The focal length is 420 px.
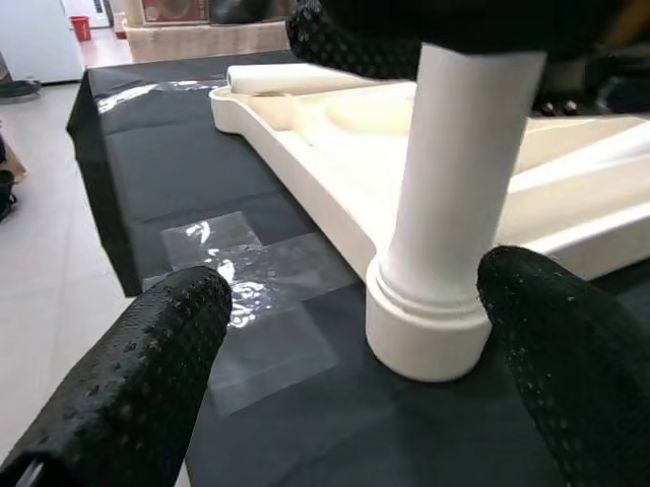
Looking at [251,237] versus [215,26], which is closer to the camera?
[251,237]

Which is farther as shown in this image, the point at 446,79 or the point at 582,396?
the point at 446,79

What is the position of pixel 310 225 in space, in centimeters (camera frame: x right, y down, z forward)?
(-1.2, -1.5, 28.0)

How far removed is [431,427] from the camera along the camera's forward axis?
158 mm

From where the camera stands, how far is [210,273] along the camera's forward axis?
93 millimetres

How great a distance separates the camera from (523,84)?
0.387ft

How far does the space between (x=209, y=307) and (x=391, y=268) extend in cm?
9.3

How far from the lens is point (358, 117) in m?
0.39

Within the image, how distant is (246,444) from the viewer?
6.03 inches

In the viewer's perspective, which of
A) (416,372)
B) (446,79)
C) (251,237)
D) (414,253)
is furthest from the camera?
(251,237)

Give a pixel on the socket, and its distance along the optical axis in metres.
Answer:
[426,325], 0.157 metres

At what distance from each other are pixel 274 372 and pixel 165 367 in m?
0.12

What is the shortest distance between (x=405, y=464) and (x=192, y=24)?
1312 mm

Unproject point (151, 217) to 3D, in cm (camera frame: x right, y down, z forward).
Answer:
(-12.4, -2.2, 29.1)

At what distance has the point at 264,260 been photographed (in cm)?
24.8

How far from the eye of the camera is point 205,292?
8.6 cm

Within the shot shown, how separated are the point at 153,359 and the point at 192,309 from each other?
0.02m

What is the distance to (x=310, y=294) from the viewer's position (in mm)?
223
